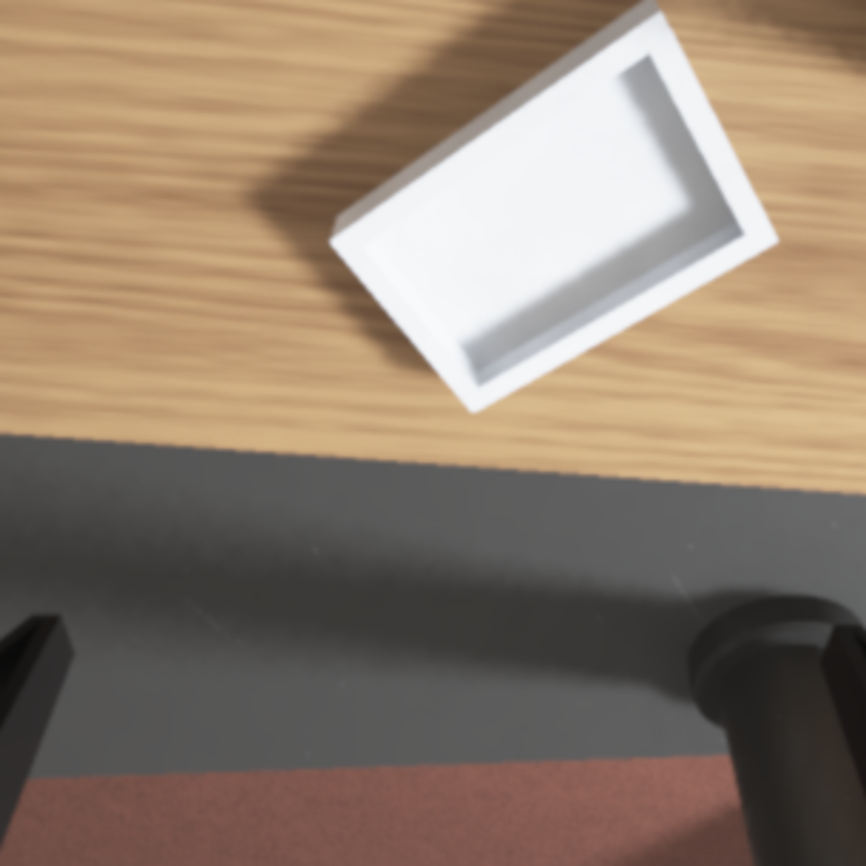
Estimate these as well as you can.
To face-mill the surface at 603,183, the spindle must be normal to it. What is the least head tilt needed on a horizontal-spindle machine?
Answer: 90 deg.
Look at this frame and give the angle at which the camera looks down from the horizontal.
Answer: 54 deg.
